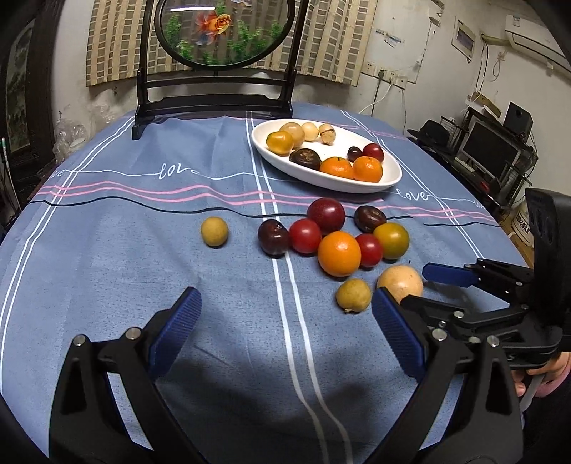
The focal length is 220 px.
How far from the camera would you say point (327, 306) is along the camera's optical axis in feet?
0.551

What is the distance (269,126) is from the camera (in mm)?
374

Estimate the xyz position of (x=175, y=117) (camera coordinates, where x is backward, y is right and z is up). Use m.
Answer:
(-0.438, -0.266, 0.263)

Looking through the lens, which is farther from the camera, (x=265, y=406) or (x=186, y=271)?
(x=186, y=271)

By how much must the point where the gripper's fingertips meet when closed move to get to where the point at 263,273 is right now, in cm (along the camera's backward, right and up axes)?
(-5.2, -1.8, -0.5)

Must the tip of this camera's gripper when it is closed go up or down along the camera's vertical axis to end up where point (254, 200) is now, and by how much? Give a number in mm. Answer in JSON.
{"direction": "up", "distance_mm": 64}

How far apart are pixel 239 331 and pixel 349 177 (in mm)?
220

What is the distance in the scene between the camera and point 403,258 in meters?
0.218

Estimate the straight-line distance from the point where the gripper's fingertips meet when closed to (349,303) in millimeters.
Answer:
61

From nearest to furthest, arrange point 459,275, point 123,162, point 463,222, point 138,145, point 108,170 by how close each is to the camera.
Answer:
point 459,275, point 108,170, point 123,162, point 463,222, point 138,145

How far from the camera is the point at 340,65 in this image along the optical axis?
2.763ft

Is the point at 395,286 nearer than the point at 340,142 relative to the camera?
Yes

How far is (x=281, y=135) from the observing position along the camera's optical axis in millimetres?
315

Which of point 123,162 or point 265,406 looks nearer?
point 265,406

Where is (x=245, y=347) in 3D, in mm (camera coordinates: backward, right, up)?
(-131, -27, -83)

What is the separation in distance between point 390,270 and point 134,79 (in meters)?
1.315

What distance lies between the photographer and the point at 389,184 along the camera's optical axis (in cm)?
26.7

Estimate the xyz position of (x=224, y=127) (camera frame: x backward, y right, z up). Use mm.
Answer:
(-403, -124, 202)

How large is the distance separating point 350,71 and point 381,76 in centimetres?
29.4

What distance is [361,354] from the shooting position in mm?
137

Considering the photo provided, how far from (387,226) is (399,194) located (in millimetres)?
147

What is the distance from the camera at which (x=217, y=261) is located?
0.596ft

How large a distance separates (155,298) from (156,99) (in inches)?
46.85

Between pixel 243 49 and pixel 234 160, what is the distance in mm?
296

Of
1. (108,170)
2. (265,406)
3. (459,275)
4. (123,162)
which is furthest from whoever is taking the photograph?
(123,162)

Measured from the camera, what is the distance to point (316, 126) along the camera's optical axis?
42.8 cm

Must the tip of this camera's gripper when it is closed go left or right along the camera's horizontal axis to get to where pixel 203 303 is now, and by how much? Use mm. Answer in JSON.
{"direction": "left", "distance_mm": 61}
